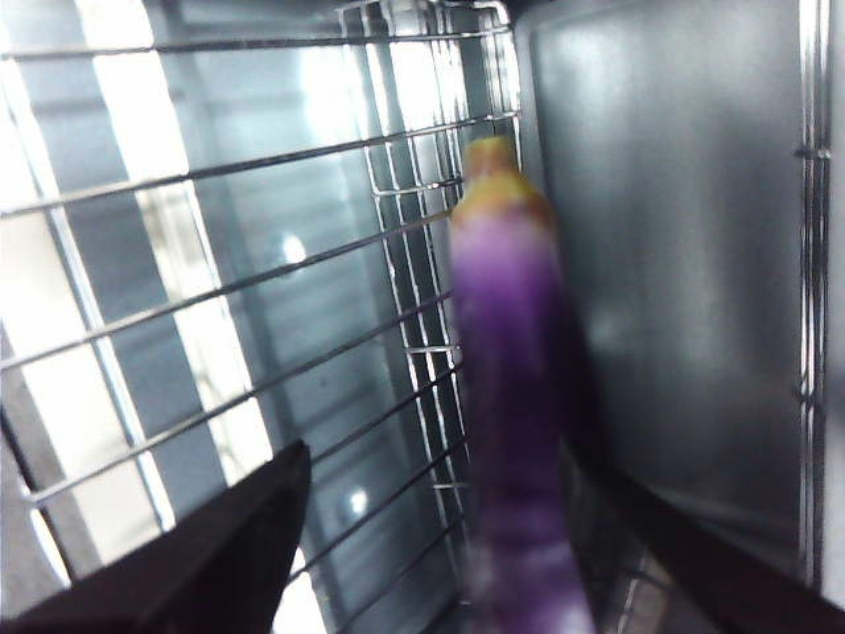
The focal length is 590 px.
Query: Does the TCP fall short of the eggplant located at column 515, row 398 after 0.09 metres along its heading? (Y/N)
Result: N
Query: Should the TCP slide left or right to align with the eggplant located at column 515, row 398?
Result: right
